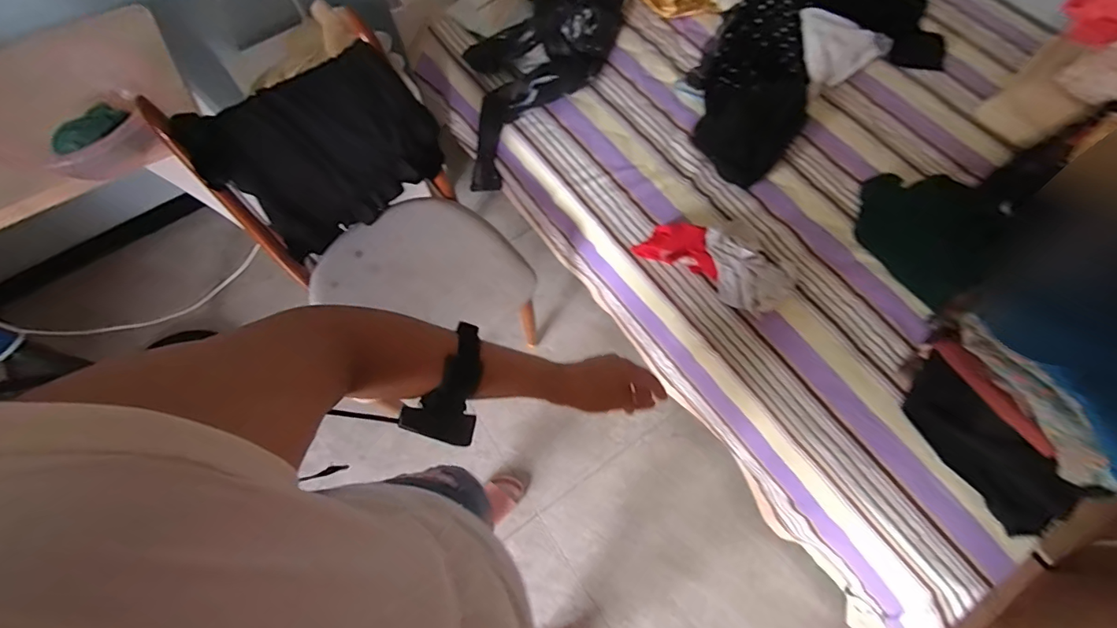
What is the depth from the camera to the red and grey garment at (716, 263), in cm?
111.1
